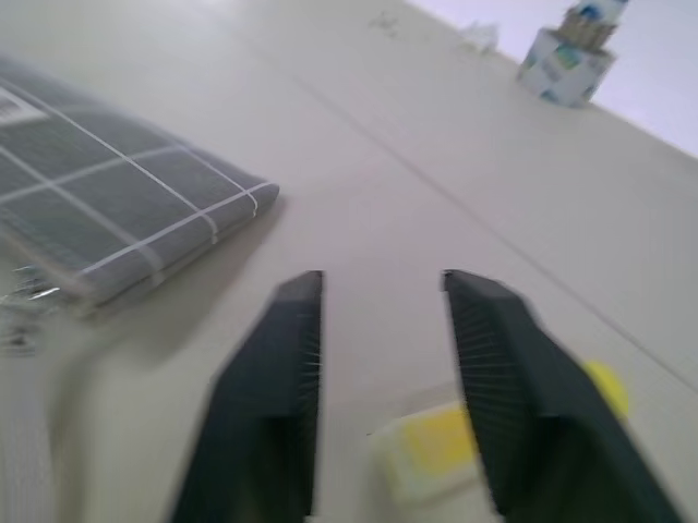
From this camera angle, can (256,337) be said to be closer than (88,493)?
Yes

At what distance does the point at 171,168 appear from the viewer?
0.647 ft

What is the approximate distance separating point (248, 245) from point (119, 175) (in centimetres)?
6.0

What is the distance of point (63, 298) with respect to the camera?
14.0cm

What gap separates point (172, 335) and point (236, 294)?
2.9 cm

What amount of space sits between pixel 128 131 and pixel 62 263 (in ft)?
0.31

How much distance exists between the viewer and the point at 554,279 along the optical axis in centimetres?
24.2

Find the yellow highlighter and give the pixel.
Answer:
[436, 446]

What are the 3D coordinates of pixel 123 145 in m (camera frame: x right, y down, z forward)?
(-0.102, -0.053, 0.198)

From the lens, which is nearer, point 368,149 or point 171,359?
point 171,359

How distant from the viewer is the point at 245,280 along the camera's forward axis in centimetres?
17.7

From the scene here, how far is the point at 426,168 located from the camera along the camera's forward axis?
306mm

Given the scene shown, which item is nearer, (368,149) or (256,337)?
(256,337)

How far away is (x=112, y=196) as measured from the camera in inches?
6.66

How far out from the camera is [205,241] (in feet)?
0.58

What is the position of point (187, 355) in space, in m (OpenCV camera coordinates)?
(-0.053, 0.032, 0.145)

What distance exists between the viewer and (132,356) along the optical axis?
14.0cm

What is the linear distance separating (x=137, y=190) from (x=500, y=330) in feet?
0.52
